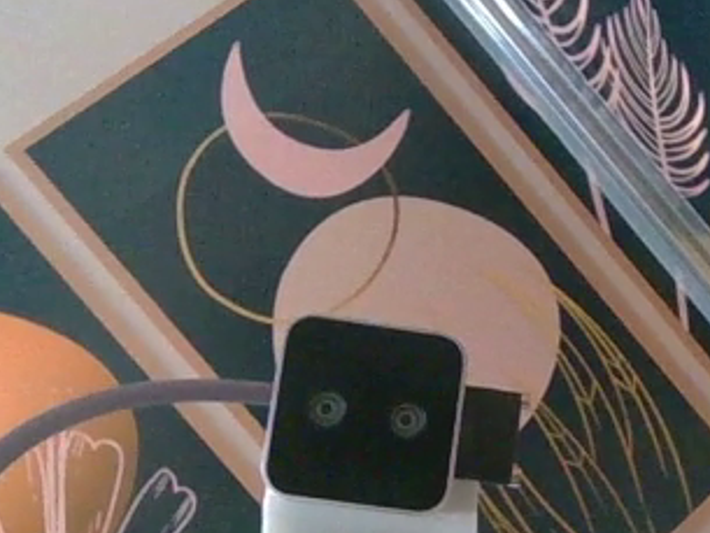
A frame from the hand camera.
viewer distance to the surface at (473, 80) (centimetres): 86.5
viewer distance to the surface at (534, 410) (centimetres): 80.2
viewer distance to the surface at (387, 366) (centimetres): 21.0
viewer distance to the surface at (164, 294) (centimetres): 80.3
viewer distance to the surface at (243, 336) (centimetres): 80.0
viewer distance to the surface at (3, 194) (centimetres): 81.1
